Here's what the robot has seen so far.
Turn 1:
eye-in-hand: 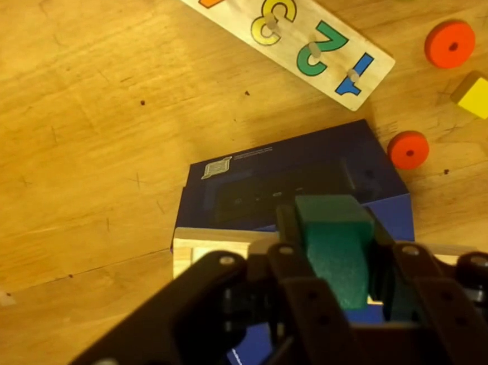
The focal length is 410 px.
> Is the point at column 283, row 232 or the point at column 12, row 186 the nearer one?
The point at column 283, row 232
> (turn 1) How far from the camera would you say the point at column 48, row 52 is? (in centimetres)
33.7 centimeters
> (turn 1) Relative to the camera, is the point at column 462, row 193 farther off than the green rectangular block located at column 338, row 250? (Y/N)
Y
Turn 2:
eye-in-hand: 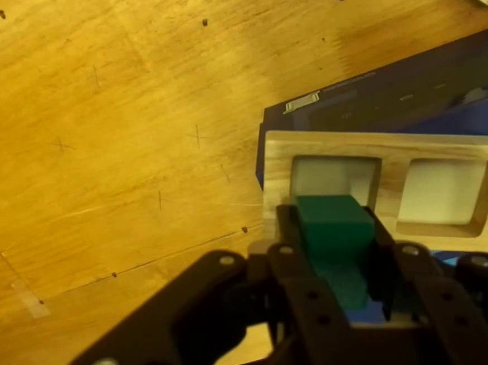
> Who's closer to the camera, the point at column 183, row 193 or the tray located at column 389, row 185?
The tray located at column 389, row 185
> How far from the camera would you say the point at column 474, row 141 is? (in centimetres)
16.4 centimeters
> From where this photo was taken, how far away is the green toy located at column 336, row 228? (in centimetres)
13.6 centimeters
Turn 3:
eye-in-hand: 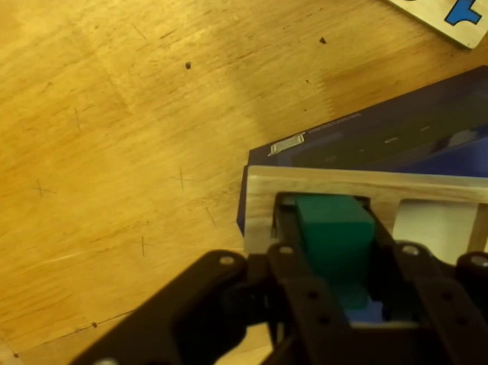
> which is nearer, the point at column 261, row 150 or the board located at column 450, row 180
The board located at column 450, row 180
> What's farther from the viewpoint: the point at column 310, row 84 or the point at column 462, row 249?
The point at column 310, row 84
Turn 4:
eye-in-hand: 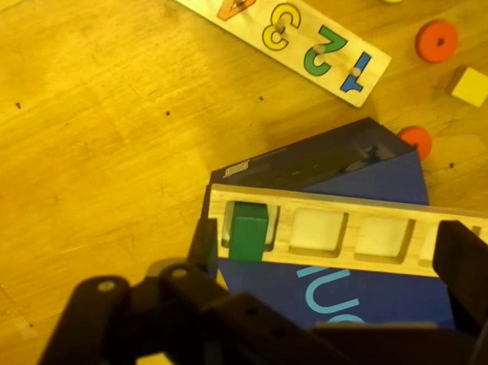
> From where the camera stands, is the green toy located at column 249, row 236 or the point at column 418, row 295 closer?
The green toy located at column 249, row 236
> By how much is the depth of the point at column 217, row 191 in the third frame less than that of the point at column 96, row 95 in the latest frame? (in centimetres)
8.4 centimeters
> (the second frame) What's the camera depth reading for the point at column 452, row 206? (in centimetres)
17.2 centimeters
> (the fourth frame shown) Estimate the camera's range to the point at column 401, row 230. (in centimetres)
30.9 centimeters
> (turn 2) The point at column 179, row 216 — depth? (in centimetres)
35.0 centimeters
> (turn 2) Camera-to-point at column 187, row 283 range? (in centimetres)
10.9 centimeters
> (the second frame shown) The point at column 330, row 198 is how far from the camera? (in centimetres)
15.9 centimeters
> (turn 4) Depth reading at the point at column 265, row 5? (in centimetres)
35.6 centimeters
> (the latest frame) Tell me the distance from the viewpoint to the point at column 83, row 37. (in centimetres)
37.6 centimeters
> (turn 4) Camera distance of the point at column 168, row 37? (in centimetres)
37.6 centimeters
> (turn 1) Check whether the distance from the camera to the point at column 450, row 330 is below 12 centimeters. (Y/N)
Y
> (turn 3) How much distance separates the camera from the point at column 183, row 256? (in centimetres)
33.3 centimeters
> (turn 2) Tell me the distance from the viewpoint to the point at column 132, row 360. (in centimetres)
8.3 centimeters
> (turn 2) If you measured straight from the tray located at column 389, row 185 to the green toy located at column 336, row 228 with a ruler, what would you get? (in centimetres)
4.0 centimeters
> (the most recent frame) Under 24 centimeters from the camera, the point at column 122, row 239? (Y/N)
N
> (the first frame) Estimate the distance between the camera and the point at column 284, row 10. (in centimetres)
30.8 centimeters
